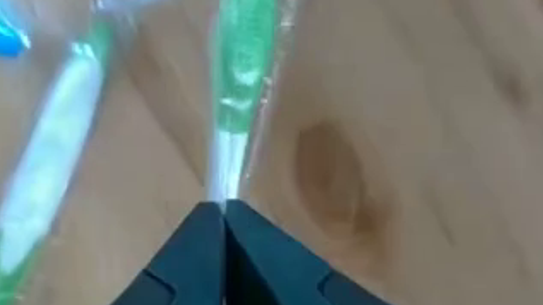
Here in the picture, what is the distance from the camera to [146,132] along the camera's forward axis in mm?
147

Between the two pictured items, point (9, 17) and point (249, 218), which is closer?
point (249, 218)

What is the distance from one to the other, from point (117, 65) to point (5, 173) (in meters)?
0.044

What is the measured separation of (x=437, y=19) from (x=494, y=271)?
0.213 feet

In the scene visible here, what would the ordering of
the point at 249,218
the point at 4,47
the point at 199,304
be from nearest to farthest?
the point at 199,304 < the point at 249,218 < the point at 4,47

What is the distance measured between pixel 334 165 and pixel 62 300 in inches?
3.28

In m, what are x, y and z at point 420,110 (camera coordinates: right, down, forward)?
(0.037, -0.011, 0.149)

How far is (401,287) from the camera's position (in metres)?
0.152

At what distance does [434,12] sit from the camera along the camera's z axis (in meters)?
0.148

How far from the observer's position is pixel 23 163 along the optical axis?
0.479 feet

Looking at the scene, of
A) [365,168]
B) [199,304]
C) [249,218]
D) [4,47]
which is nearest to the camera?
[199,304]

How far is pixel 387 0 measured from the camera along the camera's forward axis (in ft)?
0.482

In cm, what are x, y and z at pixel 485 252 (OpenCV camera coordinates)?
(5.3, 2.5, 15.2)

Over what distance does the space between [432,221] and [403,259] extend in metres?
0.012

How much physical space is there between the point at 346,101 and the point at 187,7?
48mm

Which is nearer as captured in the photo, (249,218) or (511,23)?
(249,218)

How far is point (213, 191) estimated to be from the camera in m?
0.149

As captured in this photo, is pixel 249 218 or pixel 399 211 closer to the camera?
pixel 249 218

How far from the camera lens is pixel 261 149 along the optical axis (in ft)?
0.488

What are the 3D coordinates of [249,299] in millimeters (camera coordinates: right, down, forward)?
(-3, 21, 81)

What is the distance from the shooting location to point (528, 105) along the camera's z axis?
0.150 meters

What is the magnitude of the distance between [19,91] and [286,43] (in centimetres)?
7.5

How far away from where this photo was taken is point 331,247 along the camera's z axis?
0.496ft
